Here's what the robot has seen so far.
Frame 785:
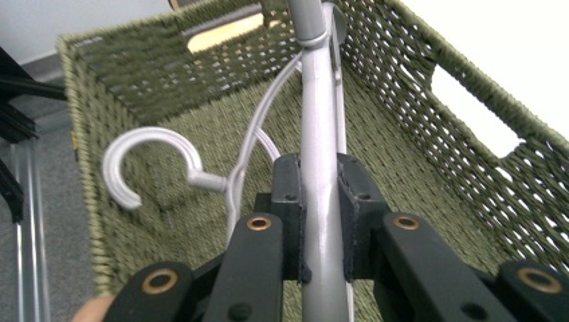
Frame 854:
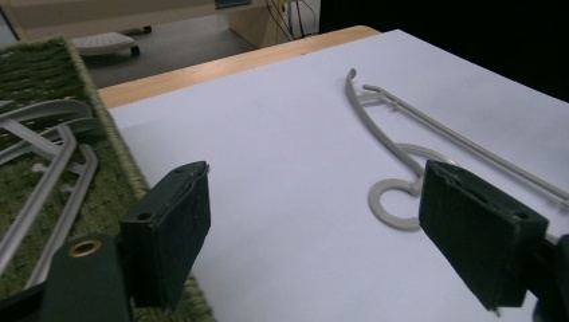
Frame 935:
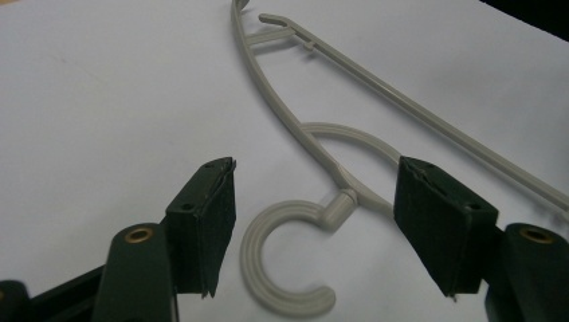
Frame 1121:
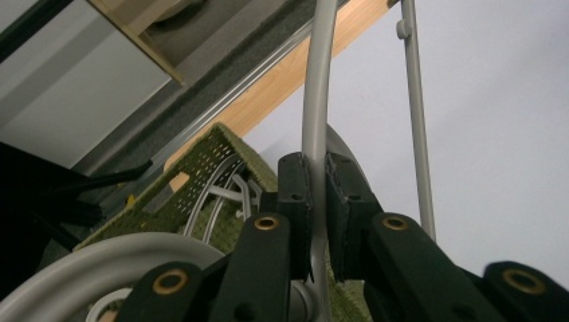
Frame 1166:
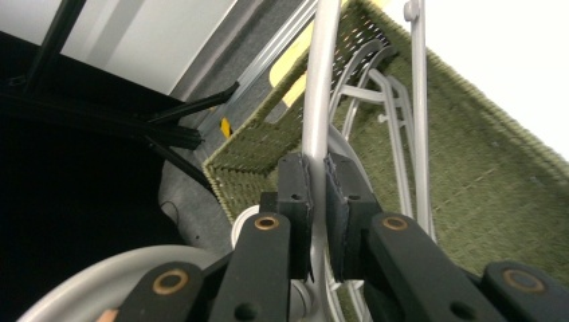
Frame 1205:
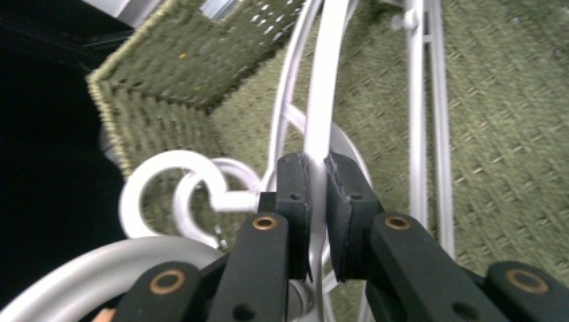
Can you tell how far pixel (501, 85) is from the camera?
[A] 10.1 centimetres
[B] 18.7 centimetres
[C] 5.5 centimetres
B
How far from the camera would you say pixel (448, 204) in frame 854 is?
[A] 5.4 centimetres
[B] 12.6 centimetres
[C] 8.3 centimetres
C
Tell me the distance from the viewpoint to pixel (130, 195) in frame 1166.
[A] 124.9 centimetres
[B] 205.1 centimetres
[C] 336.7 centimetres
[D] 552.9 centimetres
A
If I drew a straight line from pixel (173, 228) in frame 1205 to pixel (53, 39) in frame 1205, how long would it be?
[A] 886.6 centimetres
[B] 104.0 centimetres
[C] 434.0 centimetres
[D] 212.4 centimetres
B
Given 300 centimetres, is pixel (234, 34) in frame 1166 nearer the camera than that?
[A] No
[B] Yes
B
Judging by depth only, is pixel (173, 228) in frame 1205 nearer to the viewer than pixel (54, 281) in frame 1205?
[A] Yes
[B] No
B
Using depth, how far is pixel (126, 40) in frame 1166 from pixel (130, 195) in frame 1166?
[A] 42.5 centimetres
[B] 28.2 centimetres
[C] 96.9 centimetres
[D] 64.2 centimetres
D
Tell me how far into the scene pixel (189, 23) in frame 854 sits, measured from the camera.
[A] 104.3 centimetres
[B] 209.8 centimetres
B
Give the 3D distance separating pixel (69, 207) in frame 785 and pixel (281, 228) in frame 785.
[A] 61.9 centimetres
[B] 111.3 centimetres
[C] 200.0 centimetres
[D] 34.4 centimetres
B
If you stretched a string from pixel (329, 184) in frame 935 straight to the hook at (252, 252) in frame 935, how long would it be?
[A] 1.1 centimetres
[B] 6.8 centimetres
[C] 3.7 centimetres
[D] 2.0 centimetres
B
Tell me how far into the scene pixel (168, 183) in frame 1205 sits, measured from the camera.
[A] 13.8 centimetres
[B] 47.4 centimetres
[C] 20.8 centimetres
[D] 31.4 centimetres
C
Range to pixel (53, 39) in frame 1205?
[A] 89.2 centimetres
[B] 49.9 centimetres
A
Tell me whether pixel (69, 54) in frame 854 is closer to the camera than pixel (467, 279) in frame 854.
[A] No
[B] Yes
A
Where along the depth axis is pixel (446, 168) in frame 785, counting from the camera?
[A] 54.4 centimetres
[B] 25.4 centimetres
B
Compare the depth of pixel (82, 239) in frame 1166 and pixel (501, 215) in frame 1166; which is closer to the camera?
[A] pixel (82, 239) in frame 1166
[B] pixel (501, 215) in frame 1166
B
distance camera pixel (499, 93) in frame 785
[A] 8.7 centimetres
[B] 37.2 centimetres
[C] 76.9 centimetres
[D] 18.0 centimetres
D
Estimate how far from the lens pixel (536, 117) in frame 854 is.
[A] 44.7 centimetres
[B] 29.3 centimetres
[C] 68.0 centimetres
A
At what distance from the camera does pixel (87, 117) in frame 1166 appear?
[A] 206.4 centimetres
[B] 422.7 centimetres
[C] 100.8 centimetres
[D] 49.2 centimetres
C
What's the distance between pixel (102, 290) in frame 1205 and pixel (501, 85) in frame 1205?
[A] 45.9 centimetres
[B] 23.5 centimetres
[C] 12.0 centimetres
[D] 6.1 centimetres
B
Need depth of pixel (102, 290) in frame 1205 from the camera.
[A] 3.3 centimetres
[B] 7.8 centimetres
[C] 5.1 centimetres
B
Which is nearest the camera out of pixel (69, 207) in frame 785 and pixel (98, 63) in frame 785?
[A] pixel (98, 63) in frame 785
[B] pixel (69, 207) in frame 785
A
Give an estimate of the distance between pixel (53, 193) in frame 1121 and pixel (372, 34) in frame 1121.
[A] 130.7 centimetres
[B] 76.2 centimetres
A
